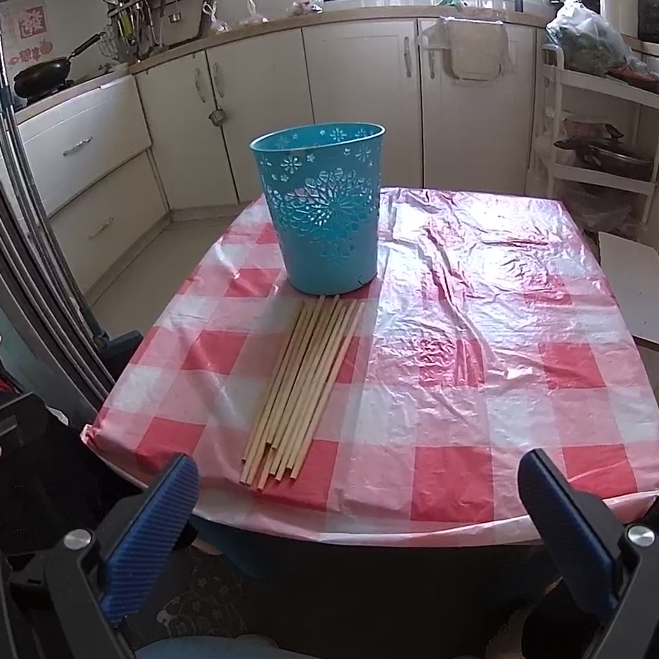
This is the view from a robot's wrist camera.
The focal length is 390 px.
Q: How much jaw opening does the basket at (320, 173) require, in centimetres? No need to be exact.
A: 10
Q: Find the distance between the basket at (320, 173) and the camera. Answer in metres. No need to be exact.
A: 0.30
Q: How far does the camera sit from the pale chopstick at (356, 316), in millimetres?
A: 377
